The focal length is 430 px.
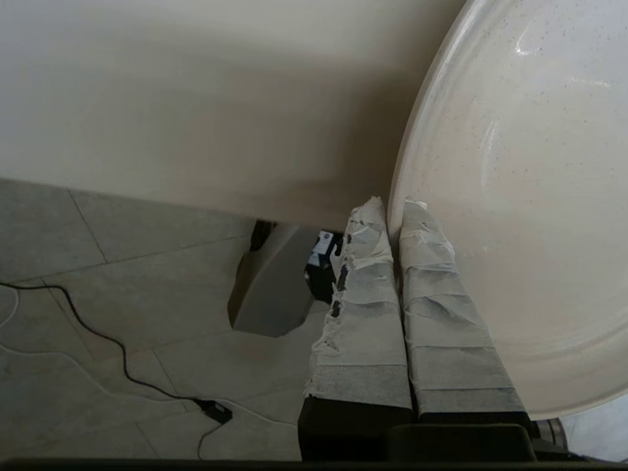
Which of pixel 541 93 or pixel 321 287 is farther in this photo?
pixel 321 287

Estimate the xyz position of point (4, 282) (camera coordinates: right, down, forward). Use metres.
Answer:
(-0.852, 0.131, 1.254)

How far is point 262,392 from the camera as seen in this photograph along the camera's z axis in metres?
1.63

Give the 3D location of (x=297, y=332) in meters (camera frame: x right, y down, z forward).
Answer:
(-0.050, 0.334, 1.462)

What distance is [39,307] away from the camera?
4.316 feet

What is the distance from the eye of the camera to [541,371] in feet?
0.56

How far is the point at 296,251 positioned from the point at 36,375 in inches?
42.33

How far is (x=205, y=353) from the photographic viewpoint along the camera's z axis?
4.860 feet

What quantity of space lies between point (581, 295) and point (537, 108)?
0.09 metres

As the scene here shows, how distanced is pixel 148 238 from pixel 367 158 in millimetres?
1159

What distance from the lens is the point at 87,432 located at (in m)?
1.65

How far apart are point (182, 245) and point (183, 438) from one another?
37.59 inches

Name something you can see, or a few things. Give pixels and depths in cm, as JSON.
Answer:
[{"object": "plate", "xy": [591, 196], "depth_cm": 15.3}]

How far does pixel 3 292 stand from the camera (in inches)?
50.19

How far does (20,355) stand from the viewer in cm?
140.9

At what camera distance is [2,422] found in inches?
61.94

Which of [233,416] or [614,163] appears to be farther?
[233,416]

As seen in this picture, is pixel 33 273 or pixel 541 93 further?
pixel 33 273
